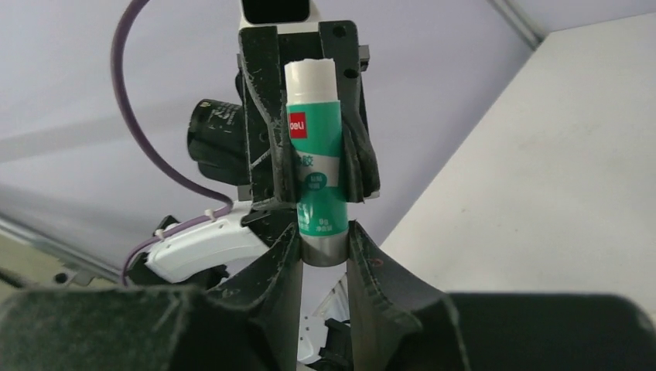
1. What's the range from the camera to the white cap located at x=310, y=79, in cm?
11.2 cm.
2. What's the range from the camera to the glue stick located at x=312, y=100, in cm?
11.3 cm.
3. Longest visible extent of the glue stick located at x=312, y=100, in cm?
7.3 cm.
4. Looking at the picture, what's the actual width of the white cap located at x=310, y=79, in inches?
0.7 in.
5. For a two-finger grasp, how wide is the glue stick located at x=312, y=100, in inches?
0.6 in.
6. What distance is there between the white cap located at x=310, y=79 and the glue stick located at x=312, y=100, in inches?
0.3 in.
